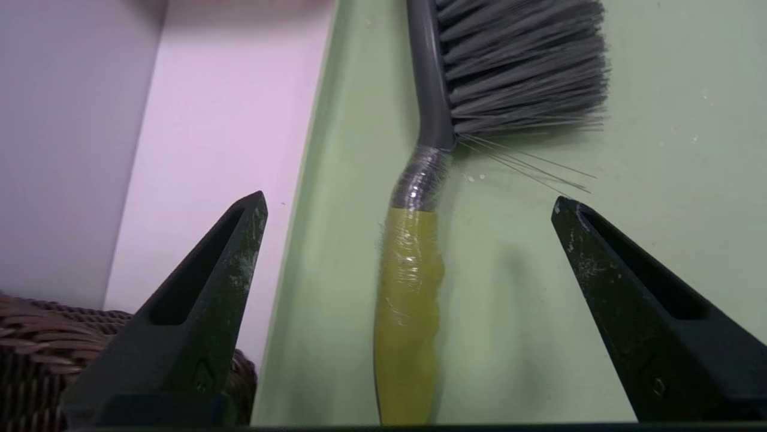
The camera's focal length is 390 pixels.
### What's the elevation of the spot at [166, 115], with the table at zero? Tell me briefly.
Measured up from the table, the spot at [166, 115] is at 0.0cm.

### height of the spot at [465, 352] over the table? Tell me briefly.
Measured up from the table, the spot at [465, 352] is at 0.0cm.

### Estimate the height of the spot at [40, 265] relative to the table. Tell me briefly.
The spot at [40, 265] is 4.8cm above the table.

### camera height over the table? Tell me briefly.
The camera is 18.4cm above the table.

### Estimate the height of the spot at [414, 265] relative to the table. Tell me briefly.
The spot at [414, 265] is 2.8cm above the table.

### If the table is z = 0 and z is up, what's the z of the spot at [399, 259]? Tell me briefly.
The spot at [399, 259] is 3.0cm above the table.

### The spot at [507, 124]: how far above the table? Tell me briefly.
Measured up from the table, the spot at [507, 124] is at 2.5cm.

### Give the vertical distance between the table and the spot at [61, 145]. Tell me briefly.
Measured up from the table, the spot at [61, 145] is at 5.2cm.

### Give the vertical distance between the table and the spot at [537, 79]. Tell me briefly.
The spot at [537, 79] is 3.3cm above the table.

